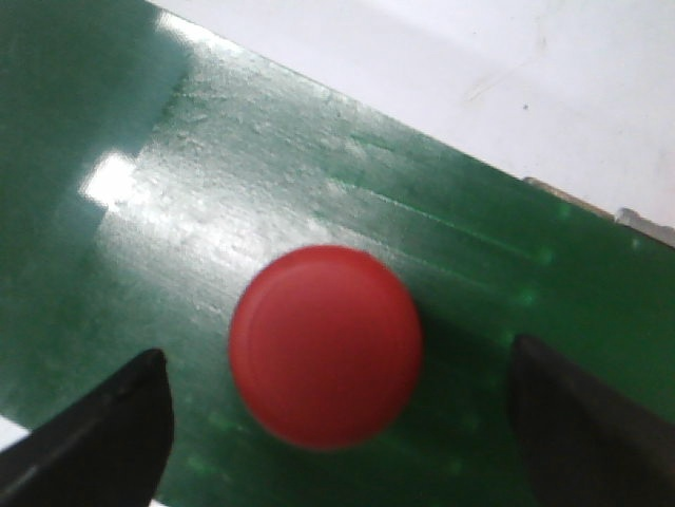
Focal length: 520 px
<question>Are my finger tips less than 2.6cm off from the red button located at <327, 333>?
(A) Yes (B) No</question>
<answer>(A) Yes</answer>
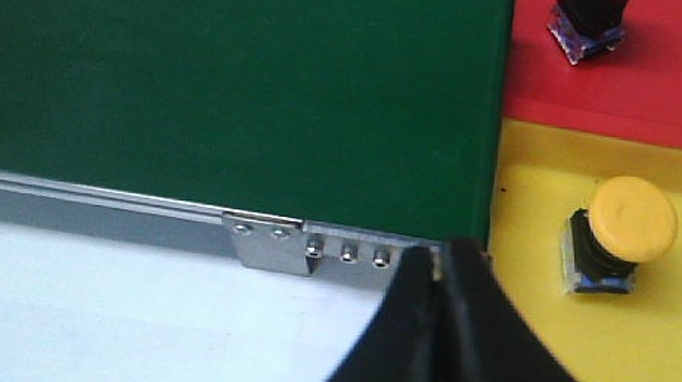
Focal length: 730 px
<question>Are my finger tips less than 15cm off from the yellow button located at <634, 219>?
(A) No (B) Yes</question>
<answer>(A) No</answer>
